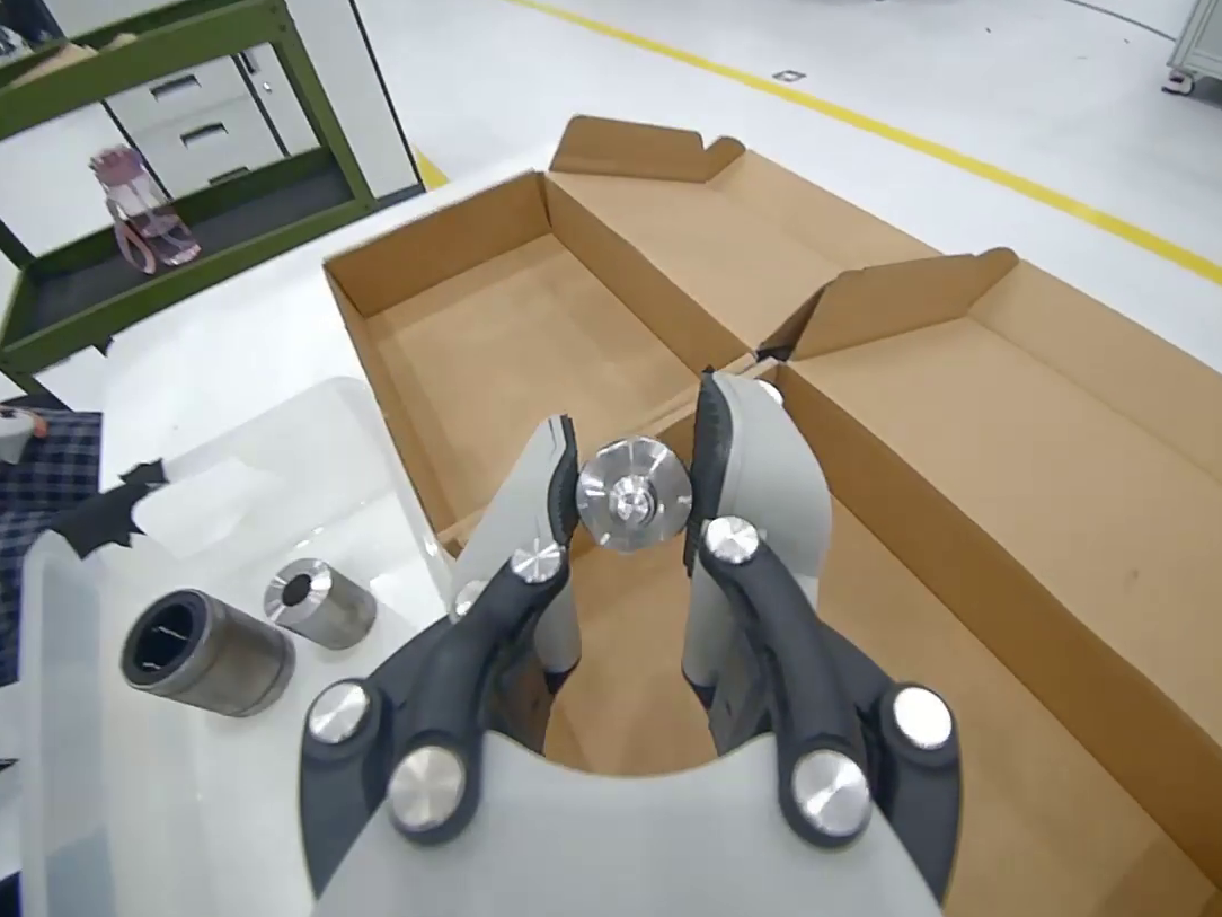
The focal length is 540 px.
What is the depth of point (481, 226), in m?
0.513
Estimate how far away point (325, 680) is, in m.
0.310
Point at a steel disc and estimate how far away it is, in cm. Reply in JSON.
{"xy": [632, 502], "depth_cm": 10.9}
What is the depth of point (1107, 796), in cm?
22.7
